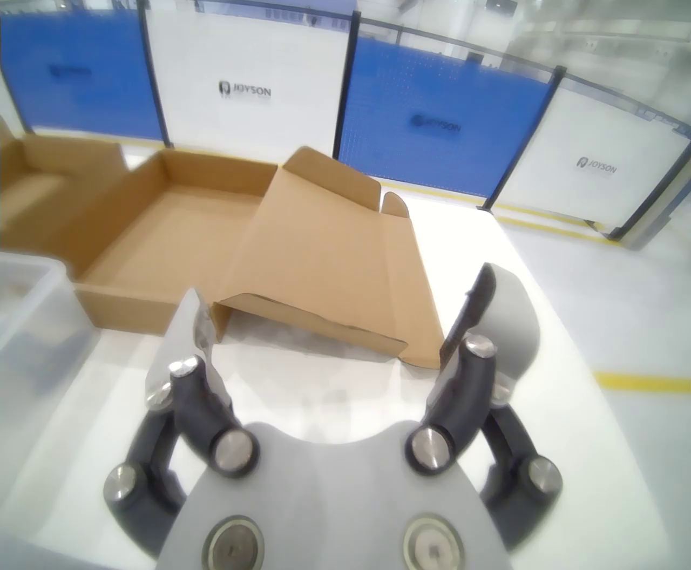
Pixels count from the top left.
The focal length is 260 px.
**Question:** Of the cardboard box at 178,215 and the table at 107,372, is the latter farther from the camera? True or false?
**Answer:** False

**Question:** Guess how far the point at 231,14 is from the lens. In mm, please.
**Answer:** 1633 mm, roughly.

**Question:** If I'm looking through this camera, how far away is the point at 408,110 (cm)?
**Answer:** Approximately 195.8 cm.

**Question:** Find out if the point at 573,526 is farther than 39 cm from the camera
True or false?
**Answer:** False

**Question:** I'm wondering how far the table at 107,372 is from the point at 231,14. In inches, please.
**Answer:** Estimated: 93.5 in.

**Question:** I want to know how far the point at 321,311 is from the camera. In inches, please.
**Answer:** I'd estimate 11.2 in.

